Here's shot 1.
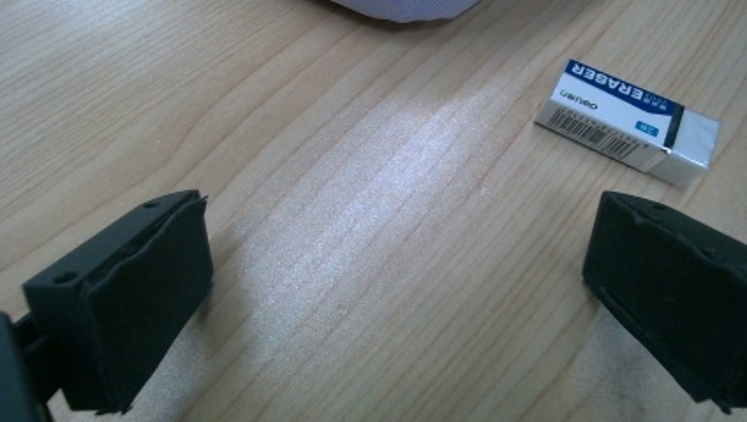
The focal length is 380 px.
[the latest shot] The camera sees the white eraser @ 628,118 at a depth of 4.0 inches.
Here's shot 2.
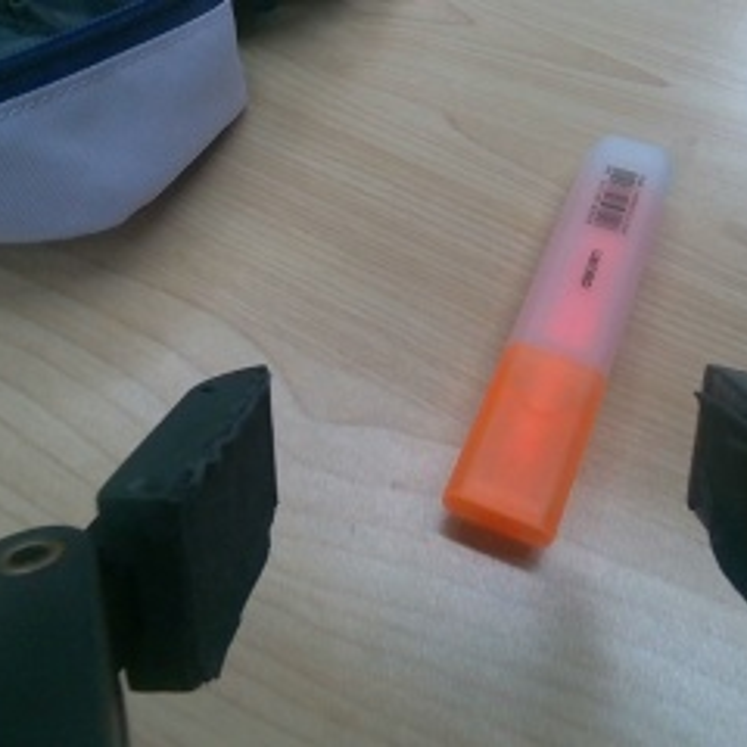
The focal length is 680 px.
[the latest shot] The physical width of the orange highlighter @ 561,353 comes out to 0.9 inches.
